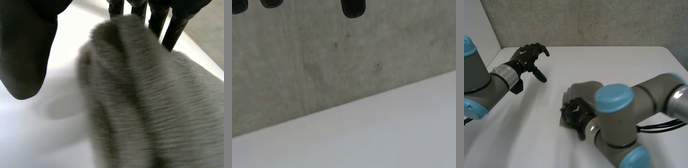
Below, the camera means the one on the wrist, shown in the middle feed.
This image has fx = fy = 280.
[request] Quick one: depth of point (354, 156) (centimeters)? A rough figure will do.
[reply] The depth is 49 centimeters.
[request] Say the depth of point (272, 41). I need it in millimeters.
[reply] Estimated at 610 millimeters.
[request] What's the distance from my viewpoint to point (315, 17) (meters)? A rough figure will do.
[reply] Depth: 0.64 meters.
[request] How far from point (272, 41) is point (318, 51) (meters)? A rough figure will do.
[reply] I'd say 0.11 meters.
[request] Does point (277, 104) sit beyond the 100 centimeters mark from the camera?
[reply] no
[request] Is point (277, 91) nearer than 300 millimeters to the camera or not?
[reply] no
